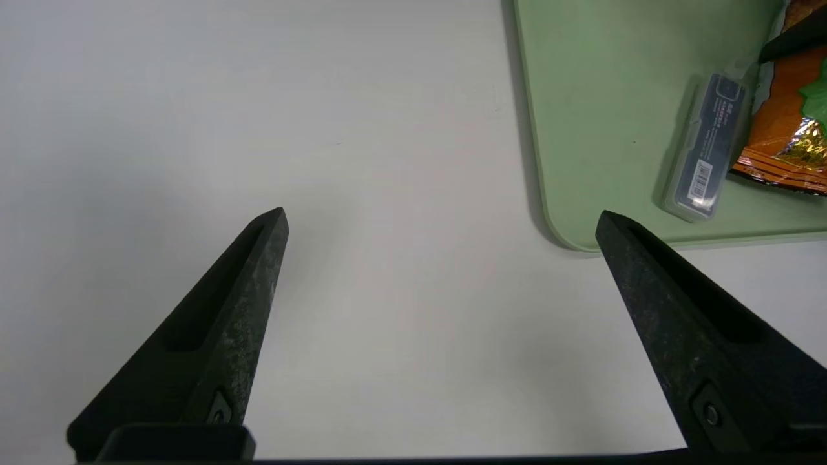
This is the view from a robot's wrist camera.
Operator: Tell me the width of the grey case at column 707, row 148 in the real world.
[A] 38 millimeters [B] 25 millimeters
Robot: [A] 38 millimeters
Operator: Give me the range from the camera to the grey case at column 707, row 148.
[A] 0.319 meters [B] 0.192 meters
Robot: [A] 0.319 meters
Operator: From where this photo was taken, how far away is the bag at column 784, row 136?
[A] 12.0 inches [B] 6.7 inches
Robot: [A] 12.0 inches
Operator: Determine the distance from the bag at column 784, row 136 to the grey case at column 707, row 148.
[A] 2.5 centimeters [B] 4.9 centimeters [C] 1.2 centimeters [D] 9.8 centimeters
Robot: [B] 4.9 centimeters
